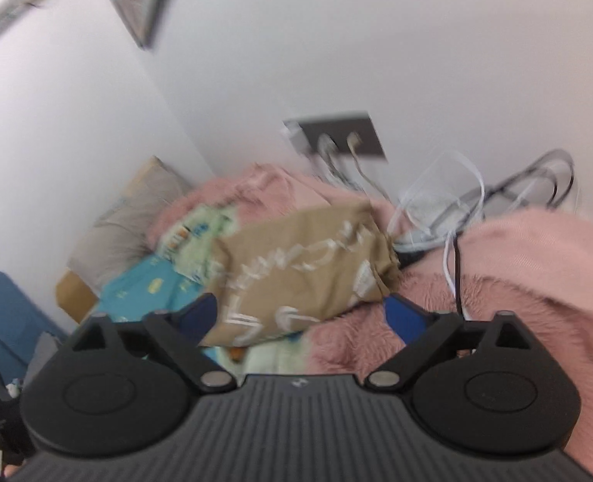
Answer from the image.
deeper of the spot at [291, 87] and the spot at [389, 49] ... the spot at [291, 87]
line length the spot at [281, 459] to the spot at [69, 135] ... 160.5 cm
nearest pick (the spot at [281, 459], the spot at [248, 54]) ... the spot at [281, 459]
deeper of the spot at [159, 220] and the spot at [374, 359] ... the spot at [159, 220]
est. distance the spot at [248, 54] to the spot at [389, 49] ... 36.2 cm
